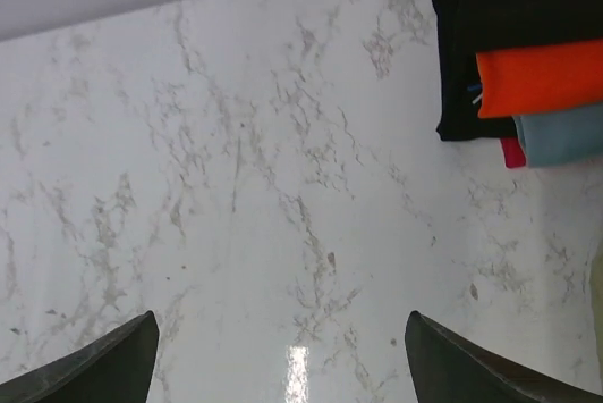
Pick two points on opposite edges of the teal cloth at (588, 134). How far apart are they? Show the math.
Real size ≈ 3.4 cm
Edge pixels: (582, 107), (593, 156)
Apparent size = √((593 - 582)² + (156 - 107)²) = 50 px
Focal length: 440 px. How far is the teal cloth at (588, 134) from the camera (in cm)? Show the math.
Depth = focal length · real size / apparent size = 440 · 3.4 / 50 = 29.9 cm
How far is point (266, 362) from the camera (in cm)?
43.0
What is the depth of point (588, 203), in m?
0.35
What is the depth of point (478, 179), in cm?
38.4
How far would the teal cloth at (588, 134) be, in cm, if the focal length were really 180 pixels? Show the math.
Depth = focal length · real size / apparent size = 180 · 3.4 / 50 = 12.2 cm
